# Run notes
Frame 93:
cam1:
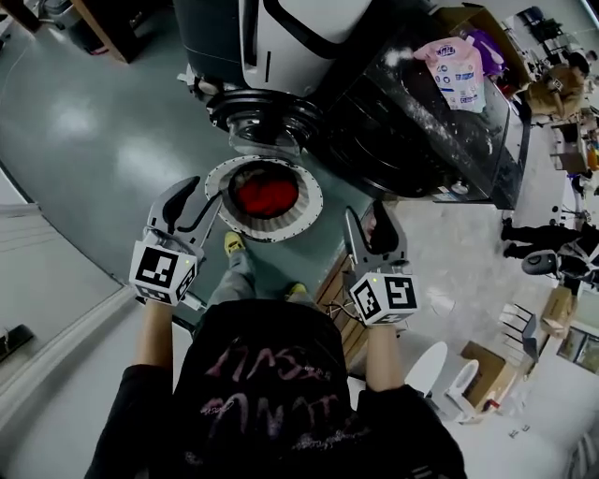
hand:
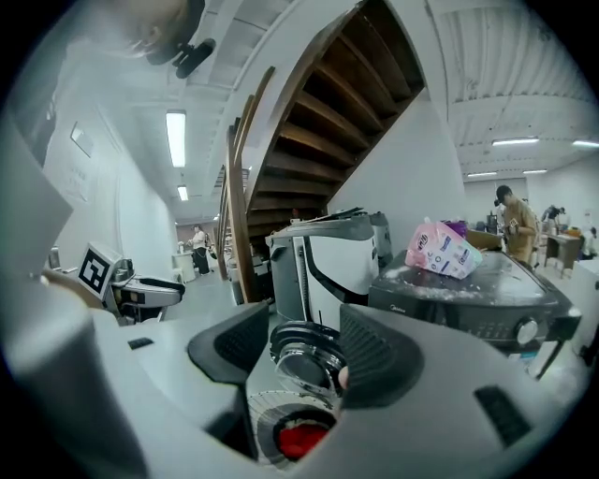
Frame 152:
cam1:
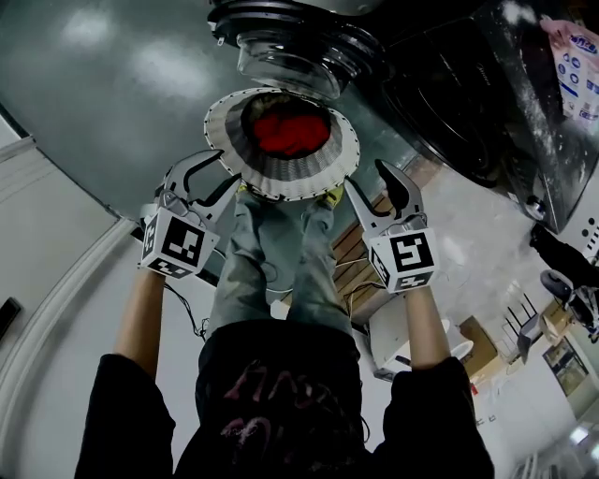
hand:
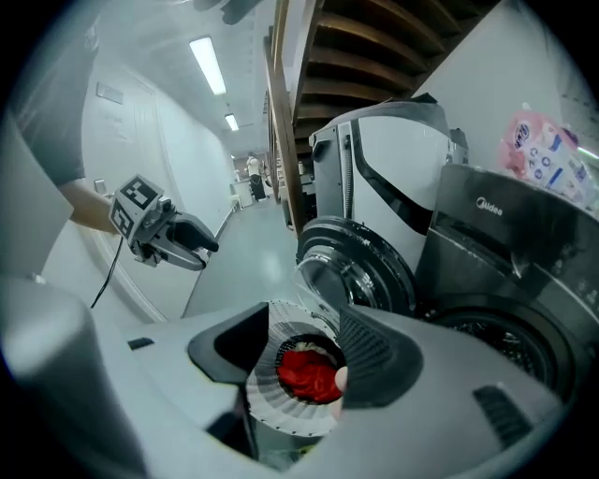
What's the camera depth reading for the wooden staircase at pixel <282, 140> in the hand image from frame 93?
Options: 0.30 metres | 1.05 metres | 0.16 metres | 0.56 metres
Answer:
1.05 metres
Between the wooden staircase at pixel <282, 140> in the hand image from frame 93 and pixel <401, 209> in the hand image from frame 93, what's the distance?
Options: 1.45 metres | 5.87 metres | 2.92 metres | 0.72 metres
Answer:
1.45 metres
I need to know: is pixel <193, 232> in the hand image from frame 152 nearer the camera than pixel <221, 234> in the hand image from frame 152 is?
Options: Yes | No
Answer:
Yes
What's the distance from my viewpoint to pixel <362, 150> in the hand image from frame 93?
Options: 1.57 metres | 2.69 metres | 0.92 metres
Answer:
1.57 metres
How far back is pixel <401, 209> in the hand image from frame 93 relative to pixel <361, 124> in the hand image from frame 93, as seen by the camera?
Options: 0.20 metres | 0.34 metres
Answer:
0.20 metres
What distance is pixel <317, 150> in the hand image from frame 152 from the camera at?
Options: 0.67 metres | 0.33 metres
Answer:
0.67 metres
